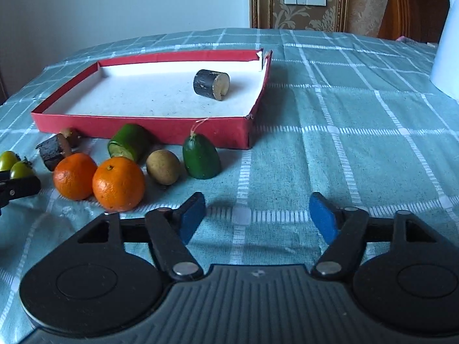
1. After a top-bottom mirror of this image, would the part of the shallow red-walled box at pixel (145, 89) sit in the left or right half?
left
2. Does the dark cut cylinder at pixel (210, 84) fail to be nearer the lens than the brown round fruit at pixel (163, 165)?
yes
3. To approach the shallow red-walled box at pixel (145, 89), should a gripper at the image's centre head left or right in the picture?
left
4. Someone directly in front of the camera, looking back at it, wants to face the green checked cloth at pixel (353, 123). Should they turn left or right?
left
